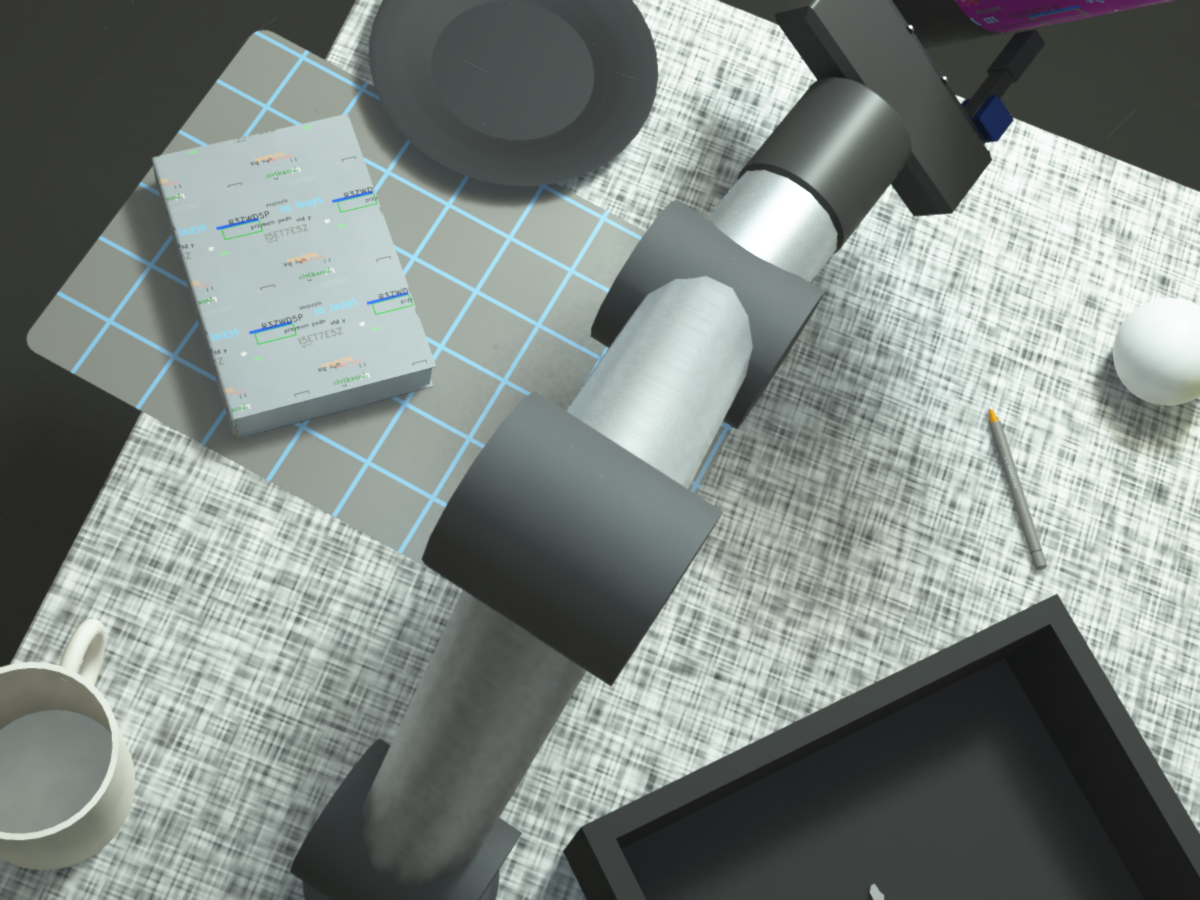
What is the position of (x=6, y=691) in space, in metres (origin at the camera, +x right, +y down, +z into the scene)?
(-0.302, 0.123, 0.928)

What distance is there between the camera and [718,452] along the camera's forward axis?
110.0 cm

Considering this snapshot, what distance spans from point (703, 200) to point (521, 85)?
0.139m

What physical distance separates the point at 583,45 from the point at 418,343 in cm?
25.6

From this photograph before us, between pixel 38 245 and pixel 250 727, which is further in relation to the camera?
pixel 38 245

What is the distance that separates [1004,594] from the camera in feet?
3.585

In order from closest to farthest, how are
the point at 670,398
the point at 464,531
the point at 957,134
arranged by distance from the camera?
the point at 464,531 → the point at 670,398 → the point at 957,134

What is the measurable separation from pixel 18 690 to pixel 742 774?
1.233ft

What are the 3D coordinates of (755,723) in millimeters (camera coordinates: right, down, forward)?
(89, 156, 1040)

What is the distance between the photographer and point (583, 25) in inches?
46.93

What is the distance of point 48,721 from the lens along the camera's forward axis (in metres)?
0.979

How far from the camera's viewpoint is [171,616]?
1.014 metres

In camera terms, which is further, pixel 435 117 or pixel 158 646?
pixel 435 117

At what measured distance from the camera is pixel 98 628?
0.939 m

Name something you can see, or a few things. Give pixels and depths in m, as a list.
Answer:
- pen (1017, 491): 1.111 m
- plate (515, 83): 1.171 m

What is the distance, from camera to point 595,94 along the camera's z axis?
1175mm

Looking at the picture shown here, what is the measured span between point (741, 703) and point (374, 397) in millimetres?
280

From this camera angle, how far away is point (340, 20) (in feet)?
6.465
